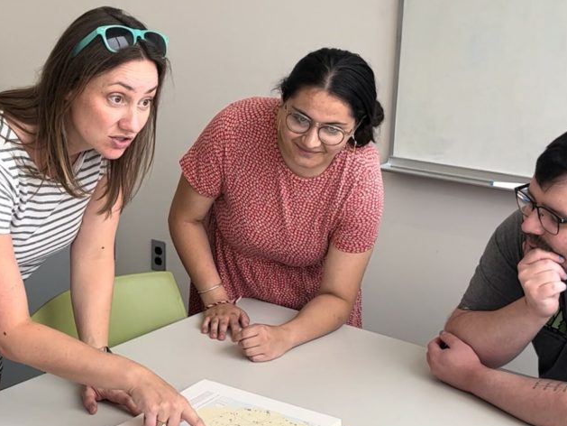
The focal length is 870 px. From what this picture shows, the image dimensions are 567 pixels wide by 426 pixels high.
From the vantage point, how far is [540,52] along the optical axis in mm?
2606

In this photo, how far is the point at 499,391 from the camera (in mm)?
1651

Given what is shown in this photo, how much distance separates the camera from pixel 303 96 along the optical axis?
2007 mm

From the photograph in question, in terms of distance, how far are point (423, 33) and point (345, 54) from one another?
804mm

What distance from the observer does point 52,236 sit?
5.62 ft

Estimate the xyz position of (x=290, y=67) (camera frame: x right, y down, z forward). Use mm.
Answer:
(24, -509, 3045)

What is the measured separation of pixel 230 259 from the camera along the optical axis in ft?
7.55

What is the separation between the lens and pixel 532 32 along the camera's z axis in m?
2.61

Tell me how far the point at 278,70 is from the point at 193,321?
50.9 inches

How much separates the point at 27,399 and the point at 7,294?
0.89 ft

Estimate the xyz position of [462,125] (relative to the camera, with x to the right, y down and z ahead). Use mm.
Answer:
(557, -274, 2762)

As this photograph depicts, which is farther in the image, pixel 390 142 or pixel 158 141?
pixel 158 141

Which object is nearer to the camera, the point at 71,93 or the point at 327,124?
the point at 71,93

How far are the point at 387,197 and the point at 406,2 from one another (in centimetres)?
65

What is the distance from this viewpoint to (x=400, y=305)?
9.97 ft

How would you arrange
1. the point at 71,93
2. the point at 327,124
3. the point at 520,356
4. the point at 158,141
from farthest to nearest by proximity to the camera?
the point at 158,141 → the point at 520,356 → the point at 327,124 → the point at 71,93

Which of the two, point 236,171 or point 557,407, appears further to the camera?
point 236,171

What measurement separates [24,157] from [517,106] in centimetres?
163

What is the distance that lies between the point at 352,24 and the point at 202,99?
0.70 m

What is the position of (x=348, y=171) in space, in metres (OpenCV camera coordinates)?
(0.16, -0.10, 2.11)

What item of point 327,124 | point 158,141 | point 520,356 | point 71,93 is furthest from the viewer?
point 158,141

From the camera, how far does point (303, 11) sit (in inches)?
117

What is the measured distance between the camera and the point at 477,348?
1.80 m
